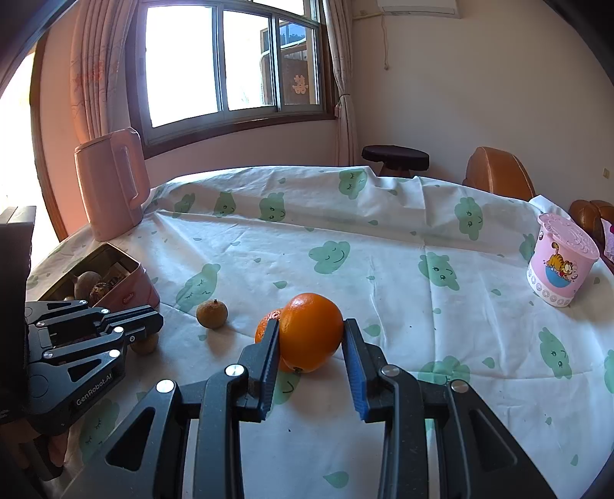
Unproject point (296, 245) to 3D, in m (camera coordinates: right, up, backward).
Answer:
(-0.016, 0.022, -0.283)

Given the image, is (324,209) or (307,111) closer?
(324,209)

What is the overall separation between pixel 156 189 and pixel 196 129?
0.943 m

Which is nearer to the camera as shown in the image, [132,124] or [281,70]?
[132,124]

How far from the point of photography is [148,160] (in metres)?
0.883

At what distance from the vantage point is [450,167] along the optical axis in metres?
1.809

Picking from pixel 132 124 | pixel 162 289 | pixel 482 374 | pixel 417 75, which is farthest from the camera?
pixel 417 75

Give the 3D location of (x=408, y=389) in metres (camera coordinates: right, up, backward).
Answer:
(0.032, -0.041, -0.064)

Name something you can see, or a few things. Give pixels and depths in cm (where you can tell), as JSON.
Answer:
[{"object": "smooth orange", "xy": [311, 332], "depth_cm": 10.4}, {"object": "small brown fruit", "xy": [145, 344]}]

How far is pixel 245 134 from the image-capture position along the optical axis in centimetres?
130.3

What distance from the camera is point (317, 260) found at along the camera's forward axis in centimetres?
25.8

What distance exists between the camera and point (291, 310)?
0.111 metres

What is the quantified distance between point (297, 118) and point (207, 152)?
837 millimetres

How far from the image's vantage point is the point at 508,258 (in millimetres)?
234

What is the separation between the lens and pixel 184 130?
1.019 metres

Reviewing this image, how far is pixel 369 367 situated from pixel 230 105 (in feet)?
5.430

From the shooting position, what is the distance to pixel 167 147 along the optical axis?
943mm

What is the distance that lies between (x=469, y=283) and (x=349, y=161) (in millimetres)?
2151
